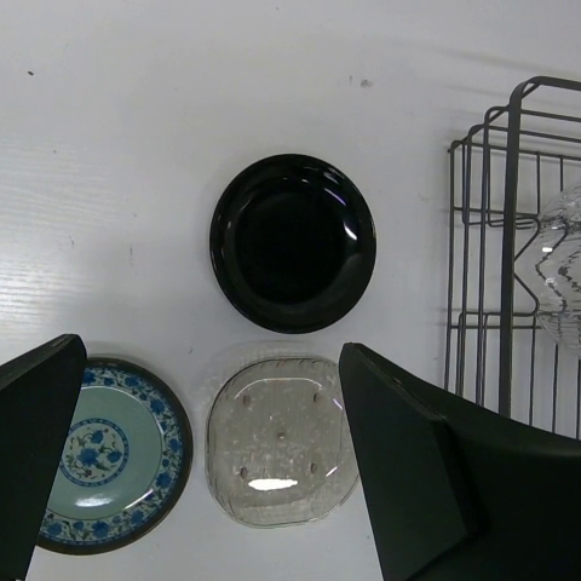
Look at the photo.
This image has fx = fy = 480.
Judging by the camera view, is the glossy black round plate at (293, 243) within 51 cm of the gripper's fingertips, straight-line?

Yes.

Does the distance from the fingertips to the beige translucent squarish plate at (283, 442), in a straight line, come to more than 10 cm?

Yes.

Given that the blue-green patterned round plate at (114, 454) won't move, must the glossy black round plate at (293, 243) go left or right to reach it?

left

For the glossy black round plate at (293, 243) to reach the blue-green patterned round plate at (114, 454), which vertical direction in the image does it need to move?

down

